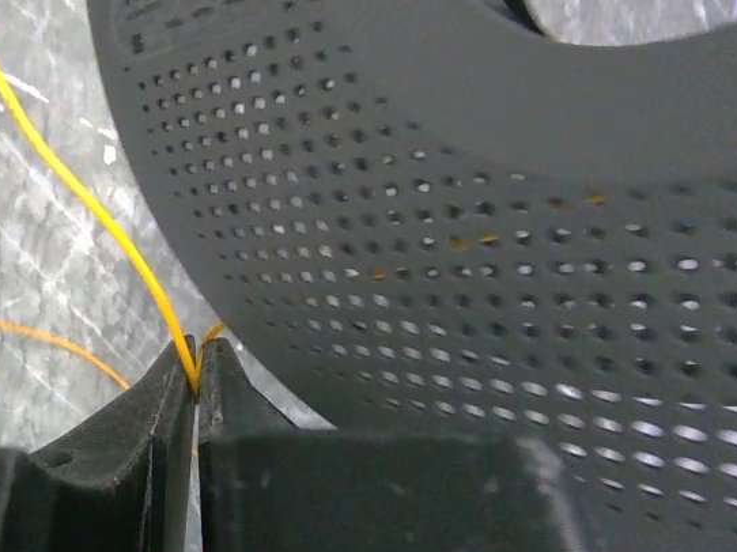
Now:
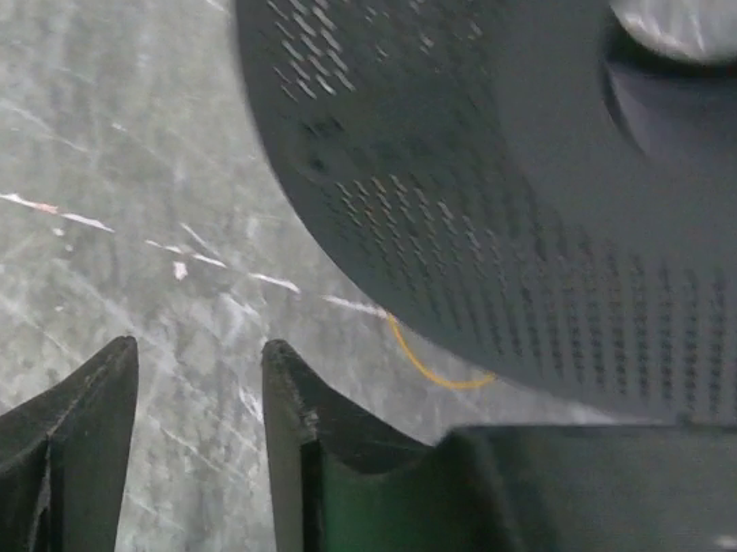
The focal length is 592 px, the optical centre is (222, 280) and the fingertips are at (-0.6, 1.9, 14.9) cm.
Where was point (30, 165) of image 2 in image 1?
out of view
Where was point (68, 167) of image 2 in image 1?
[13, 29]
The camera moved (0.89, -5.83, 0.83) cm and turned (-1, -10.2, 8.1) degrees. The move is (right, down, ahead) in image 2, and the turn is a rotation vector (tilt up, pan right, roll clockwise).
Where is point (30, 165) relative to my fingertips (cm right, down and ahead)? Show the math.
Same point in image 1: out of view, so can't triangulate
Estimated depth ≈ 27.8 cm
Right of the camera = (x - centre x) × depth / focal length = (30 - 222) × 27.8 / 592 = -9.0 cm
Down from the camera = (y - centre y) × depth / focal length = (165 - 280) × 27.8 / 592 = -5.4 cm
From the fingertips = (right, down, depth) - fingertips = (-9.0, -5.4, 27.8) - (-0.6, 1.9, 14.9) = (-8.4, -7.3, 12.9) cm
Between the fingers? no
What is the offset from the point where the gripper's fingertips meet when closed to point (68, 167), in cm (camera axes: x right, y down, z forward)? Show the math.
Same point in image 1: (13, 29)
Lens distortion: small
Corrected for the turn = (13, 29) rotated by (1, 10.2, -8.1) degrees = (92, 53)
Parallax in y = 53 - 167 = -114 px
Pixels from centre = 53 - 280 = -227 px
Depth = (focal length × move down - pixels from centre × move ahead) / parallax = (592 × (-5.83) - (-227) × 0.83) / (-114) = (-3451.36 - (-188.41)) / (-114) = -3262.95 / (-114) = 28.6 cm
Right of the camera = (x - centre x) × depth / focal length = (68 - 222) × 28.6 / 592 = -7.4 cm
Down from the camera = (y - centre y) × depth / focal length = (167 - 280) × 28.6 / 592 = -5.5 cm
From the fingertips = (right, down, depth) - fingertips = (-7.4, -5.5, 28.6) - (-0.6, 1.9, 14.9) = (-6.8, -7.4, 13.7) cm
Between the fingers? no
